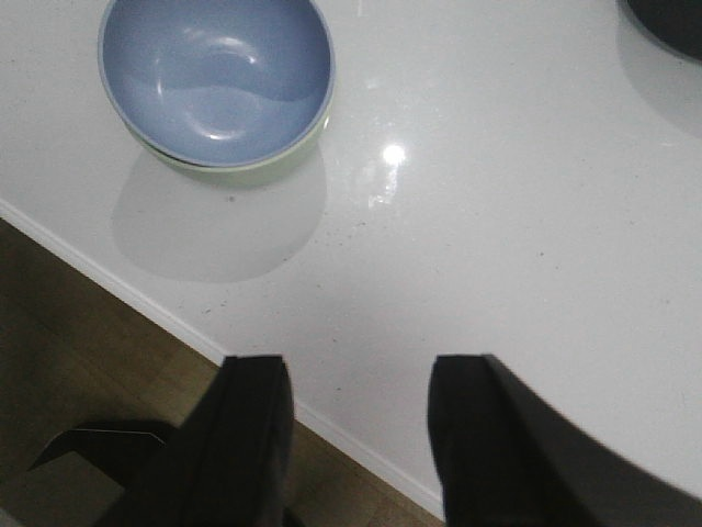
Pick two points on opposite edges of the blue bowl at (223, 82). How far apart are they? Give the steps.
True size ~ 13.2 cm
Opposite edges: (103, 84), (332, 84)
Apparent size = 332 - 103 = 229 px
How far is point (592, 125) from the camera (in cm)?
39.5
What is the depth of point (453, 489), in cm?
9.1
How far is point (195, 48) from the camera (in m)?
0.37
